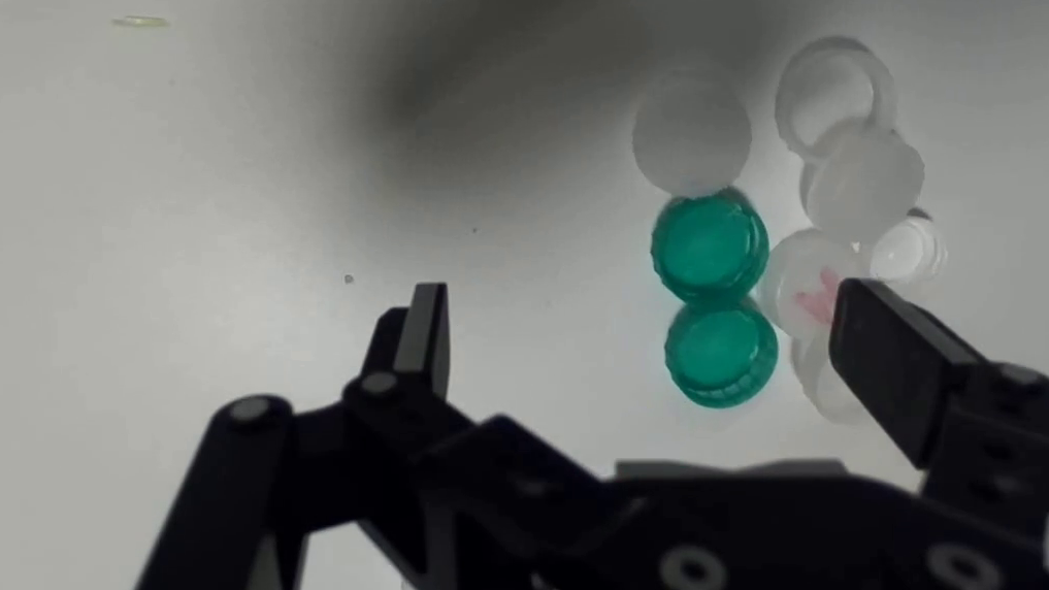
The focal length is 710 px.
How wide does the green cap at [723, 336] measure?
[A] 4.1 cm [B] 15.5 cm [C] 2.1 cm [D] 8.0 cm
[A]
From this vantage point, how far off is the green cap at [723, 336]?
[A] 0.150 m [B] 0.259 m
[B]
